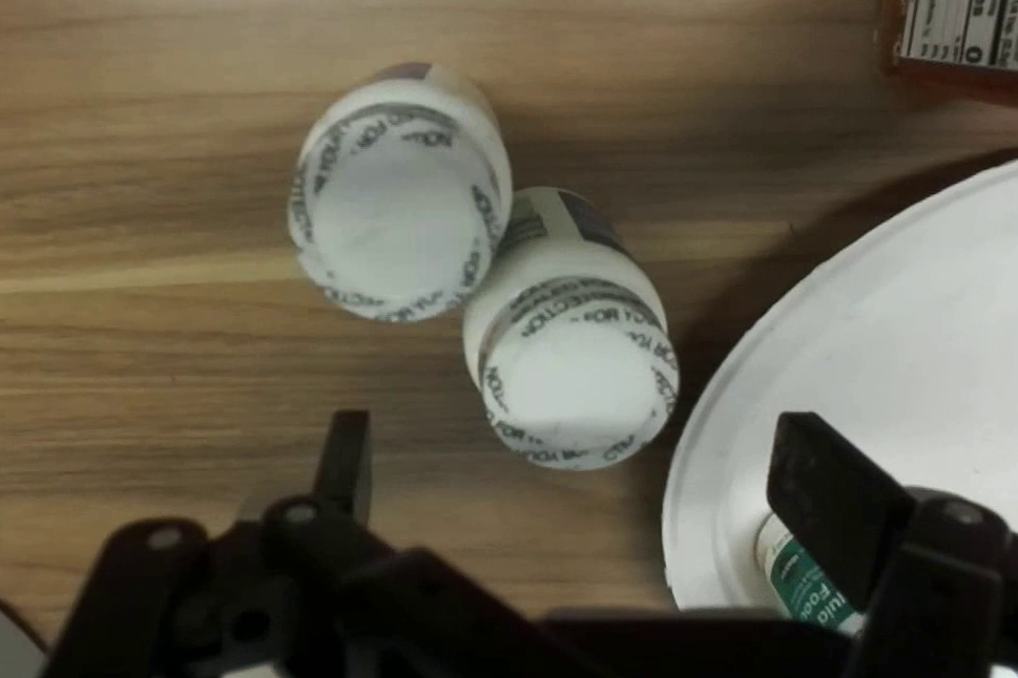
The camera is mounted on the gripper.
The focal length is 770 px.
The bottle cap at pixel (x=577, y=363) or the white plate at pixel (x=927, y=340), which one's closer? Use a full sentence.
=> Of the two, the white plate at pixel (x=927, y=340) and the bottle cap at pixel (x=577, y=363), the one nearest the camera is the bottle cap.
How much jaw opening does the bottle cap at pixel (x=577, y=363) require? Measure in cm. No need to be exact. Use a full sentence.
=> The bottle cap at pixel (x=577, y=363) measures 4 cm across.
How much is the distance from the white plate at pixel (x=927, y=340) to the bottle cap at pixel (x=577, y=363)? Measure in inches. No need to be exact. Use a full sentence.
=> The direct distance between the white plate at pixel (x=927, y=340) and the bottle cap at pixel (x=577, y=363) works out to 6 in.
